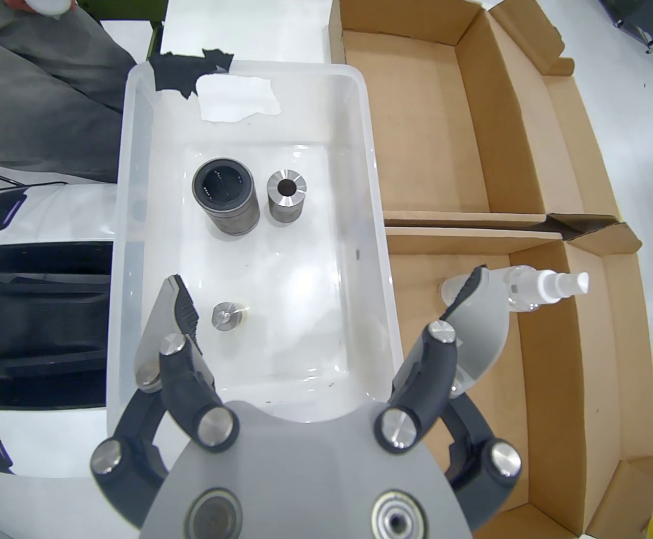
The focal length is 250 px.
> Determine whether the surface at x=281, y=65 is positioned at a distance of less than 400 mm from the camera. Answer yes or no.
yes
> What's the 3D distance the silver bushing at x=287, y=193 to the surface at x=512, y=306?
229 mm
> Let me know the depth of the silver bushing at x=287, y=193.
245 mm
